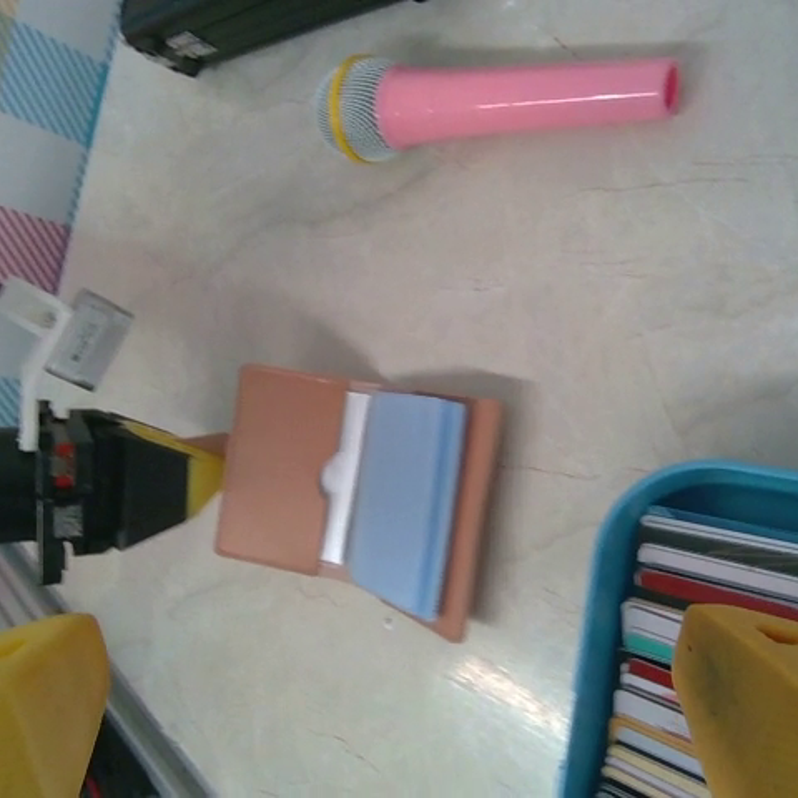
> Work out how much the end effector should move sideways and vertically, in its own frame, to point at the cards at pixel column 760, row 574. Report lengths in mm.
You'd move 113 mm to the right and 61 mm down.
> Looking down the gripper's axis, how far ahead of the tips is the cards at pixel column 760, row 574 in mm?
Still 85 mm.
